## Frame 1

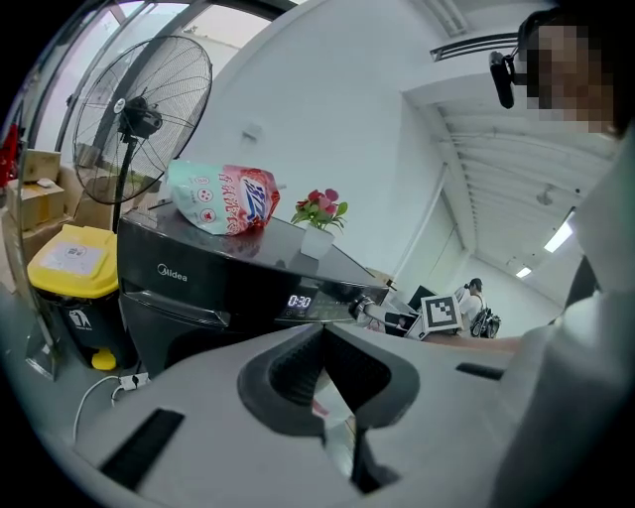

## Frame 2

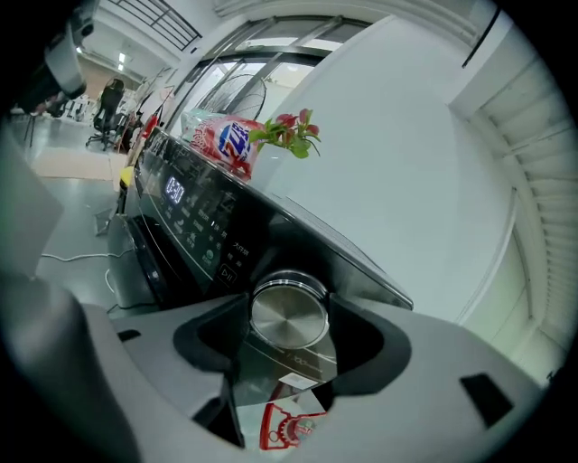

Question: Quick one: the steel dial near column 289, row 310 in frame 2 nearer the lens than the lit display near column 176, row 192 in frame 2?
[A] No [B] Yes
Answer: B

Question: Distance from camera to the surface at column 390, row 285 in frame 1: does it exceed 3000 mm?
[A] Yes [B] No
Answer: B

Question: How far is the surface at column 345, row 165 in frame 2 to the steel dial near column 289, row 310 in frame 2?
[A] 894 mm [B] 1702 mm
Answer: A

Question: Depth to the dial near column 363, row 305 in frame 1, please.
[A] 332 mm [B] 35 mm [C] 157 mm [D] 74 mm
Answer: A

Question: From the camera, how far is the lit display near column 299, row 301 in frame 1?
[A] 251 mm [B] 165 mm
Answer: A

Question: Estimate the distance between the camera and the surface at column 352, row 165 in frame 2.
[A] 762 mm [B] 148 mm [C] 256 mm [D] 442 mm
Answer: A

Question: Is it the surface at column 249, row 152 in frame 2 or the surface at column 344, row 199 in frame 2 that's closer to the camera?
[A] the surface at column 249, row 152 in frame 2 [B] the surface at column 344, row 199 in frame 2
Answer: A

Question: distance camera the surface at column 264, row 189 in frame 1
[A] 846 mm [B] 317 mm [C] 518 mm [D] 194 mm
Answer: B

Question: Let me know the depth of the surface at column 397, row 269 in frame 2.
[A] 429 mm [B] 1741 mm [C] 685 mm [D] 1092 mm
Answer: C

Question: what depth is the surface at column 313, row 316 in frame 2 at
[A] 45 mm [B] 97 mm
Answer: B

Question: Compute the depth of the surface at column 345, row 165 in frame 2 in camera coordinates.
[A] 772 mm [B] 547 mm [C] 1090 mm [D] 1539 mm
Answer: A

